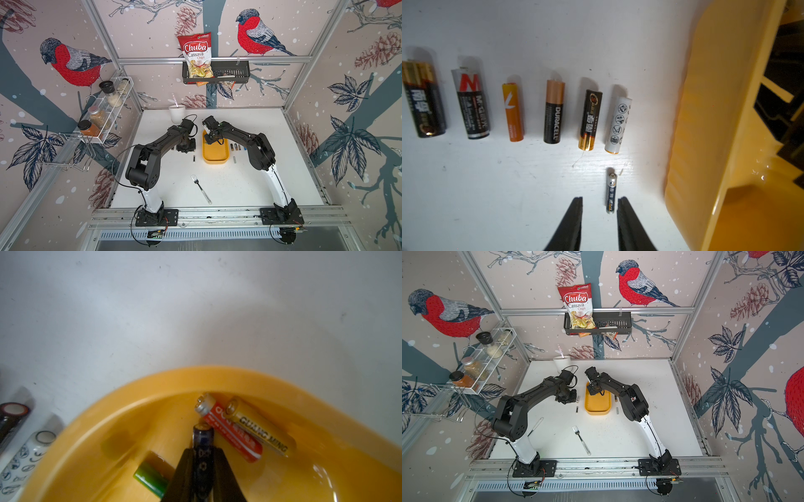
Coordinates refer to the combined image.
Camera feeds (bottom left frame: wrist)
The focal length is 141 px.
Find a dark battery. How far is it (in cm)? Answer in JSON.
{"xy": [203, 433], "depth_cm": 8.1}
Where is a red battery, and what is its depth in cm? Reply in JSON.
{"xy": [230, 433], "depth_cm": 8.3}
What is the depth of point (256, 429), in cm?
8.1
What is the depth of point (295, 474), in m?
0.097
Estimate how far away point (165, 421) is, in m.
0.094
